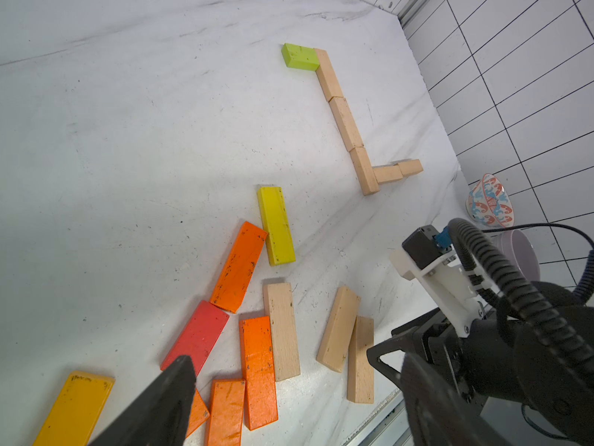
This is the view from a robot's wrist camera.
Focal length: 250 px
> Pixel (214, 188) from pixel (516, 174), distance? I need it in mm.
700 millimeters
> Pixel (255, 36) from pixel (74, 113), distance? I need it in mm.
270 millimeters
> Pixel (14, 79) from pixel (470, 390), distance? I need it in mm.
457 millimeters
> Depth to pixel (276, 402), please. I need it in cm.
23.9 centimeters
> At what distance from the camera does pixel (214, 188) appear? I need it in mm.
280 millimeters
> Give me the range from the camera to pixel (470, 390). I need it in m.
0.207 meters
